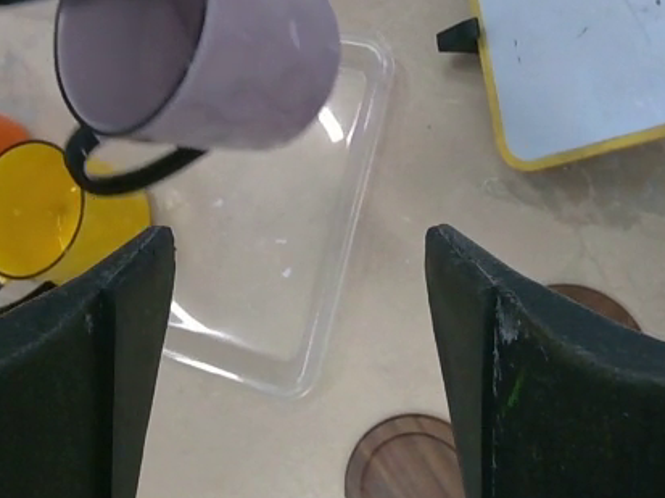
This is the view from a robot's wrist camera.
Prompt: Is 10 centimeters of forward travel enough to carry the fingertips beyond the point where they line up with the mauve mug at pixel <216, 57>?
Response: Yes

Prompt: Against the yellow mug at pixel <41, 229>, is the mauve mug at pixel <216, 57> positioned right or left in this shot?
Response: right

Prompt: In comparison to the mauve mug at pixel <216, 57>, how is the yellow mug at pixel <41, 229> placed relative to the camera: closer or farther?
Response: farther

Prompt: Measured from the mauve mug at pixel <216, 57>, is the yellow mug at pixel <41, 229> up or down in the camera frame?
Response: down

